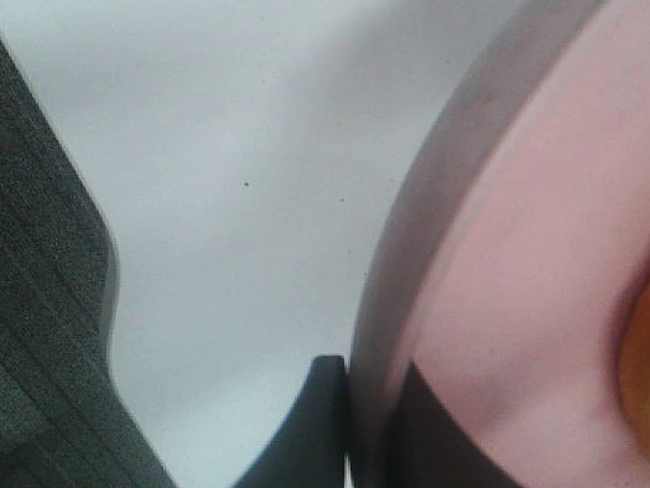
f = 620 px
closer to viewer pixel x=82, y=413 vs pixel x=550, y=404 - Pixel x=550, y=404
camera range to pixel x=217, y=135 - 19 centimetres
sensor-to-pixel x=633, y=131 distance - 12 centimetres
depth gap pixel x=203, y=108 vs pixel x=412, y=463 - 11 centimetres
